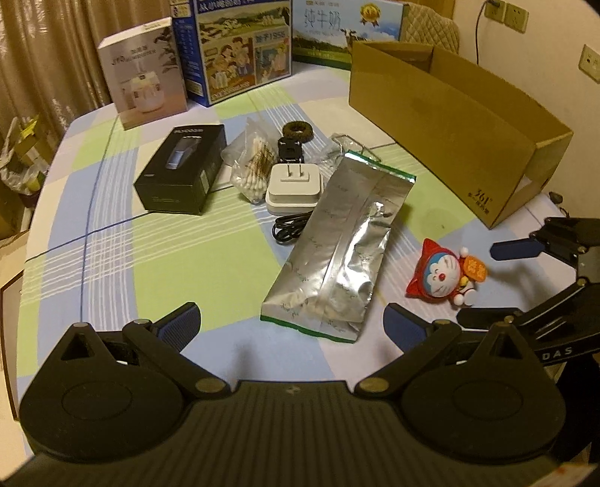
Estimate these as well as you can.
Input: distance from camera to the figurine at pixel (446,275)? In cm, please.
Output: 21 centimetres.
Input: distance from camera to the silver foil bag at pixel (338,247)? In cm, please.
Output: 22 centimetres.
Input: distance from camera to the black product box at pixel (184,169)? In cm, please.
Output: 29 centimetres.
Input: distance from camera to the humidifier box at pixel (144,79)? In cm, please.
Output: 38 centimetres.
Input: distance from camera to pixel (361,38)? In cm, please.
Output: 51 centimetres.
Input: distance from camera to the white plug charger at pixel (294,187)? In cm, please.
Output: 30 centimetres.
